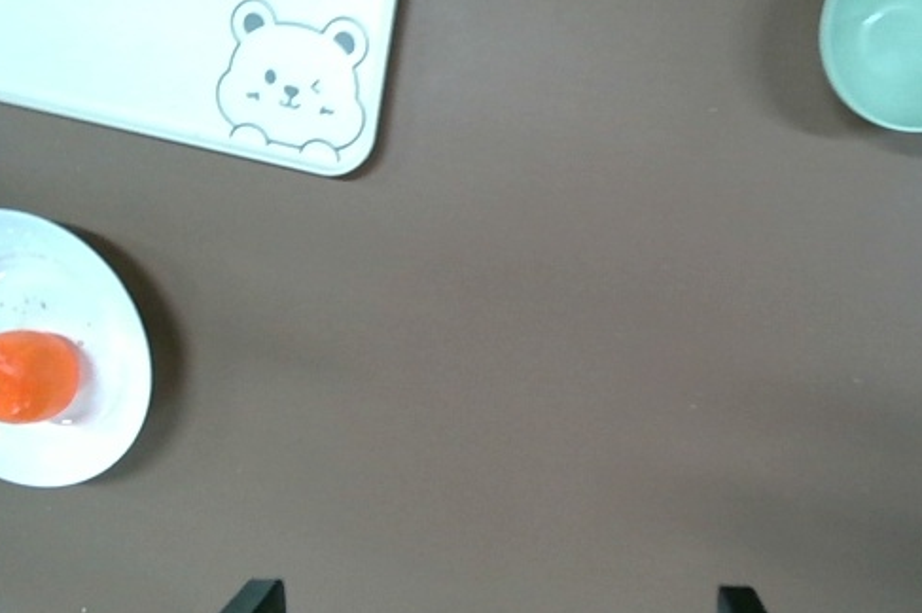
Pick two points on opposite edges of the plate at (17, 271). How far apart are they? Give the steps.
Actual size ~ 21.7 cm
Edge pixels: (48, 222), (48, 487)
Apparent size = 487 - 222 = 265 px
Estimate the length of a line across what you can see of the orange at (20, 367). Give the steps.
Actual size ~ 7.0 cm
Edge pixels: (20, 332), (20, 422)
Apparent size = 422 - 332 = 90 px
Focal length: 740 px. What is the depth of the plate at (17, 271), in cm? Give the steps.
Depth = focal length * actual size / apparent size = 740 * 21.7 / 265 = 60.6 cm
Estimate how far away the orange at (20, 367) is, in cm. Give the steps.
Depth = focal length * actual size / apparent size = 740 * 7.0 / 90 = 57.6 cm
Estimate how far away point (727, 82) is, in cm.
49.2
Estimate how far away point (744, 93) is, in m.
0.492
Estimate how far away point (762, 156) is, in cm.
49.9
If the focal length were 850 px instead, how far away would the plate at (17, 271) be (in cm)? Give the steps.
Depth = focal length * actual size / apparent size = 850 * 21.7 / 265 = 69.6 cm
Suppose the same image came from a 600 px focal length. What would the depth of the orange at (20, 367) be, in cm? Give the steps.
Depth = focal length * actual size / apparent size = 600 * 7.0 / 90 = 46.7 cm
